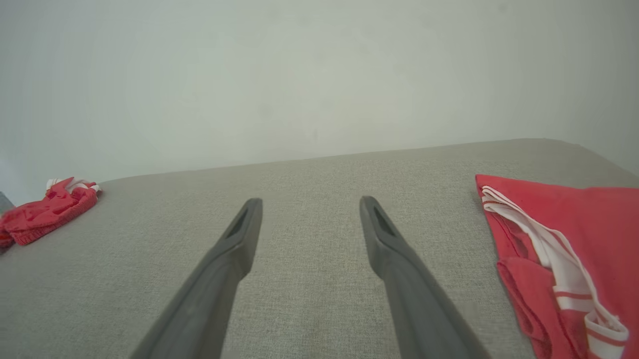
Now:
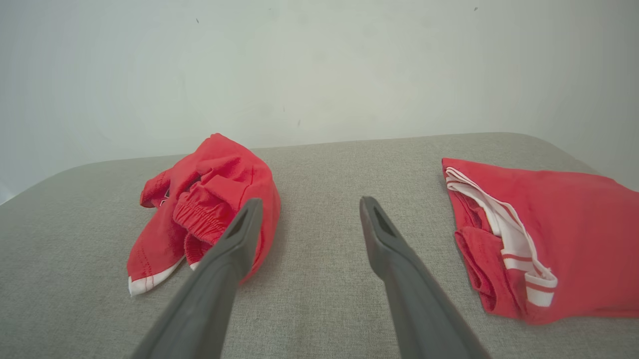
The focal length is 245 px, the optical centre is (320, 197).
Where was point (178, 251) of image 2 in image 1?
hidden
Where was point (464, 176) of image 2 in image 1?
[502, 196]
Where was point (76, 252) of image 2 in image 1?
[95, 280]
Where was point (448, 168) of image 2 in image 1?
[484, 187]
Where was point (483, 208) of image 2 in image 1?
[528, 234]
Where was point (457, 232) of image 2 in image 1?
[500, 263]
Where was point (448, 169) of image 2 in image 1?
[484, 189]
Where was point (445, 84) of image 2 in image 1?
[469, 88]
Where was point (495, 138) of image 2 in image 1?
[528, 146]
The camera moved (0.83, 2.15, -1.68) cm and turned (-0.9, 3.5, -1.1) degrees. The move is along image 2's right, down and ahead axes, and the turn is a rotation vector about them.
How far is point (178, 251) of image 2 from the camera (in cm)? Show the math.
In image 1: hidden, so can't triangulate
Depth by eye ≈ 23.1 cm
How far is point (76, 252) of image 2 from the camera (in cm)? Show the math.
In image 1: (95, 280)
Lens distortion: too large to triangulate
Depth by eye ≈ 26.9 cm
